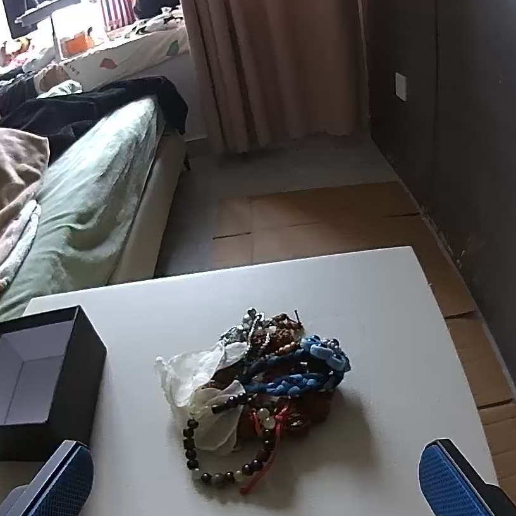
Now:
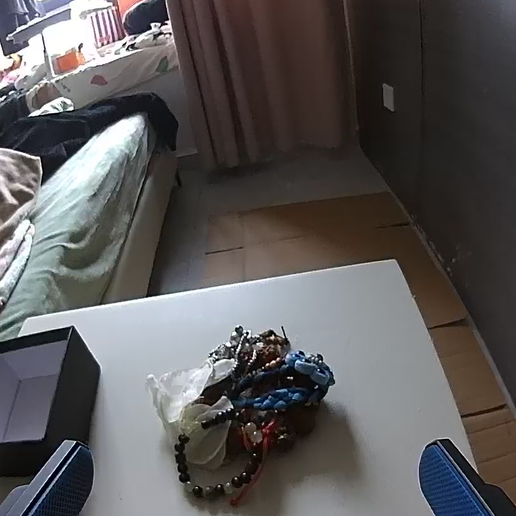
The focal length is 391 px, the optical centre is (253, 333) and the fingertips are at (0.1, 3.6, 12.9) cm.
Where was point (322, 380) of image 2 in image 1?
[338, 365]
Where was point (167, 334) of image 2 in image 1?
[177, 315]
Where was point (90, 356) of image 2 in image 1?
[96, 338]
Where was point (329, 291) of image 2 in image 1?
[344, 276]
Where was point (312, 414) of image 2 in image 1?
[326, 401]
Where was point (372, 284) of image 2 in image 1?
[387, 270]
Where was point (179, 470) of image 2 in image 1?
[187, 456]
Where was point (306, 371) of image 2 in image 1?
[322, 356]
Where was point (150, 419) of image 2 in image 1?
[158, 403]
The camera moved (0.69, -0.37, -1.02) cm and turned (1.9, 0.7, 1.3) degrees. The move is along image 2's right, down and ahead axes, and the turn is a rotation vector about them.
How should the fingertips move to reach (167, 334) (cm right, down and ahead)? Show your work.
In image 1: (177, 315)
Lens distortion: small
Without the rotation = (177, 315) rotated by (-1.9, -0.7, -1.3) degrees = (172, 330)
Disparity in x = 172 - 167 = 5 px, too small to triangulate
Depth ≈ 36.6 cm
Right of the camera ≈ -8.2 cm
Down from the camera ≈ 0.0 cm
Offset = (right, down, depth) - fingertips = (-8.2, 0.0, 36.6) - (0.1, 3.6, 12.9) = (-8.3, -3.6, 23.7) cm
Between the fingers? no
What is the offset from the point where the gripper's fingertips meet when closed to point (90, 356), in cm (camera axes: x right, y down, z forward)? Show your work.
In image 1: (96, 338)
Lens distortion: too large to triangulate
Depth ≈ 33.1 cm
Right of the camera ≈ -14.8 cm
Down from the camera ≈ 2.1 cm
Offset = (right, down, depth) - fingertips = (-14.8, 2.1, 33.1) - (0.1, 3.6, 12.9) = (-14.9, -1.5, 20.2) cm
Between the fingers? no
